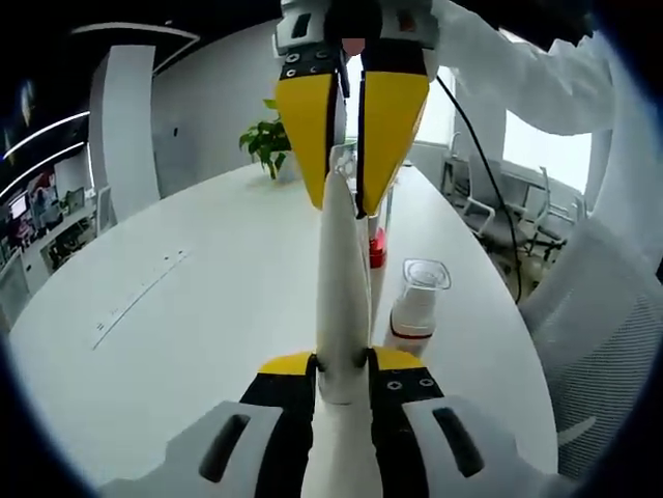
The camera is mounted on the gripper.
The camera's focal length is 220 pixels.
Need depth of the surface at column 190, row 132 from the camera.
Approximately 88.0 inches.
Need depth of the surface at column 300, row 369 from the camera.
Approximately 3.4 inches.
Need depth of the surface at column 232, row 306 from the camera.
Approximately 10.0 inches.
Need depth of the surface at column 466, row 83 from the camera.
Approximately 60.2 inches.
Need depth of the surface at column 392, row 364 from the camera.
Approximately 3.4 inches.
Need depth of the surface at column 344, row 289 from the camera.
Approximately 2.9 inches.
